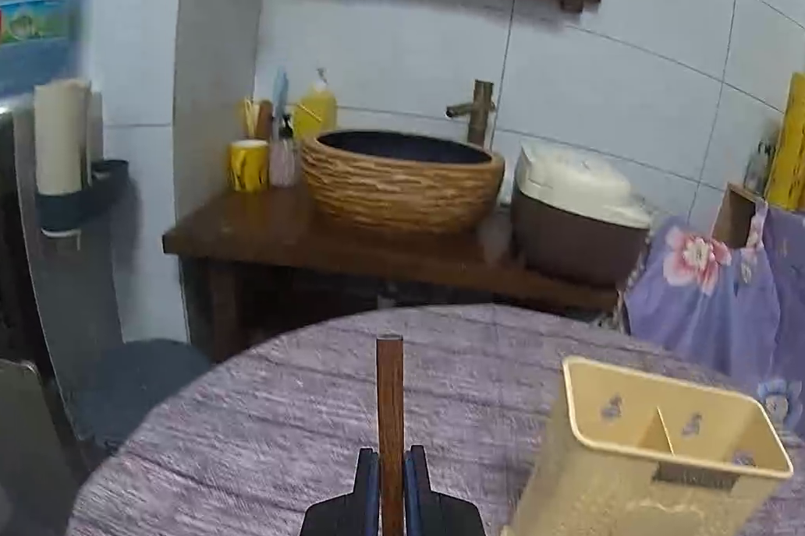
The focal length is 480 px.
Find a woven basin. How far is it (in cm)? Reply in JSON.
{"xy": [400, 180], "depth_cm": 71.0}
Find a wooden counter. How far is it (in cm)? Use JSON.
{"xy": [359, 252], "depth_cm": 74.6}
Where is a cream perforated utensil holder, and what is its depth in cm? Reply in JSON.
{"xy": [639, 502], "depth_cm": 21.4}
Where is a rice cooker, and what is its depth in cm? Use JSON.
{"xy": [578, 214], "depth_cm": 65.6}
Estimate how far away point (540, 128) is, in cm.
103.6
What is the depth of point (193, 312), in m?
0.918
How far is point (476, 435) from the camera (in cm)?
41.5
